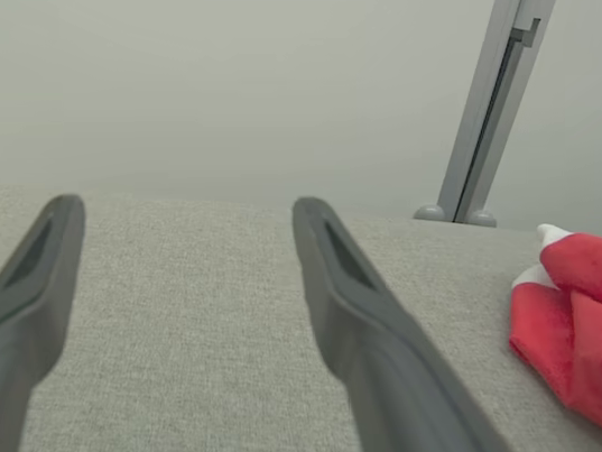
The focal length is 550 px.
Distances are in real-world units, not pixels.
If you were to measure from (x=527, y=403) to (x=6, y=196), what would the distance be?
0.40 meters

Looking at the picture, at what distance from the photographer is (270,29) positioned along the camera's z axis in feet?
2.19

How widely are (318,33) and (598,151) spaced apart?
39.9 centimetres

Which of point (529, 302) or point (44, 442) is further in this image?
point (529, 302)

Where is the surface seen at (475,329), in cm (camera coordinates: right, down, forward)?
(10.1, 6.0, 35.2)

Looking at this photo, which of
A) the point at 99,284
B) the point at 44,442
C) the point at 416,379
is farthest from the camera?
the point at 99,284

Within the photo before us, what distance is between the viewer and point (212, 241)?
0.40 m

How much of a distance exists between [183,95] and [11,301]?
0.66 metres

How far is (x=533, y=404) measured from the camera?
0.999ft

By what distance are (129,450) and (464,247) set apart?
0.30 m

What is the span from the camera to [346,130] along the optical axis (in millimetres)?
741

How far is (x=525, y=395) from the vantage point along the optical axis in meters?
0.31

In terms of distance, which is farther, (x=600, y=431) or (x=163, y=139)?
(x=163, y=139)

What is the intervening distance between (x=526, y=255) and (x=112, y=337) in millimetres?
319

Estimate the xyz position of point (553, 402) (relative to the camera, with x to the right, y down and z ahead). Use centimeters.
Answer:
(12.6, 8.8, 30.8)

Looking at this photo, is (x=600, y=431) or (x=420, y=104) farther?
(x=420, y=104)

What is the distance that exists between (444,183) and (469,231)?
1.028ft

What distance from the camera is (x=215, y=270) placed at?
36.5 centimetres

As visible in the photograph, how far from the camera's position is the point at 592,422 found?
300 millimetres

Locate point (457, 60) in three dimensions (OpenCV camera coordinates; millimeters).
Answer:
(193, -206, 705)

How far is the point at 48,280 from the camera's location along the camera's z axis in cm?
7.9

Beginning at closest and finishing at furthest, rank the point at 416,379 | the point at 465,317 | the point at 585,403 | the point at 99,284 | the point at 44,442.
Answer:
the point at 416,379 → the point at 44,442 → the point at 585,403 → the point at 99,284 → the point at 465,317

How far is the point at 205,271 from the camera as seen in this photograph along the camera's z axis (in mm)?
364
